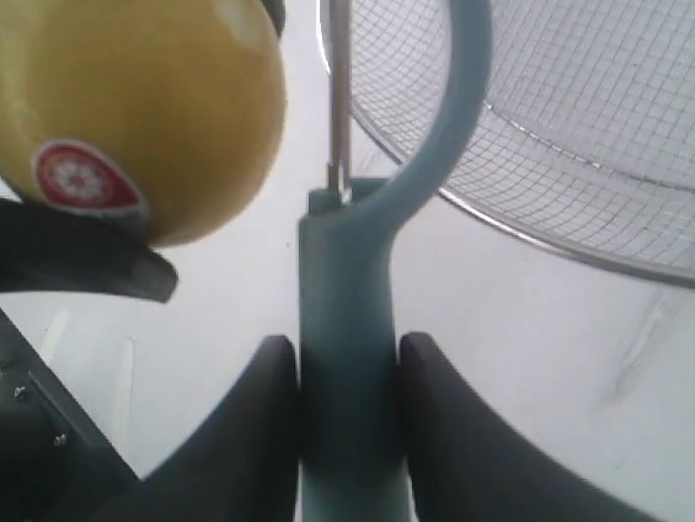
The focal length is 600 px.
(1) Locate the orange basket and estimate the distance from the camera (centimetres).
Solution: not in view
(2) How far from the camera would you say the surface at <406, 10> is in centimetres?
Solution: ~34.4 cm
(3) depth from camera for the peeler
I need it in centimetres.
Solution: ~10.3 cm
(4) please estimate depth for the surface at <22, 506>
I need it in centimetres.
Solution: ~42.8 cm
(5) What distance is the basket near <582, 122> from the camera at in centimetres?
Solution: ~28.9 cm
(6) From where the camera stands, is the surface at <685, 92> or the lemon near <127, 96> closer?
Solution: the lemon near <127, 96>
